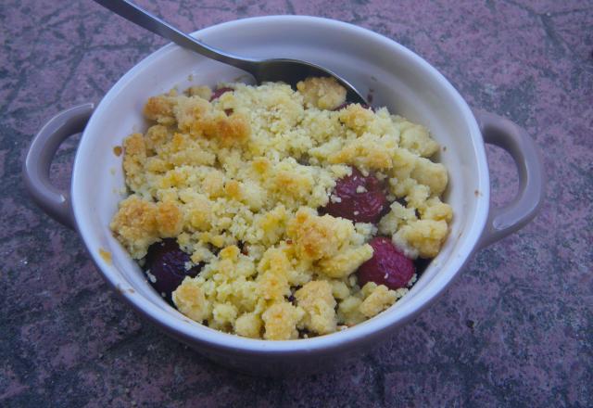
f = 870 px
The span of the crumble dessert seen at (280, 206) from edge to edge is 9 cm.
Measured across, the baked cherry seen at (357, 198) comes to 2 cm.
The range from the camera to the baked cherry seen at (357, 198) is 24 cm.
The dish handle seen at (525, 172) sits 24 cm from the camera.
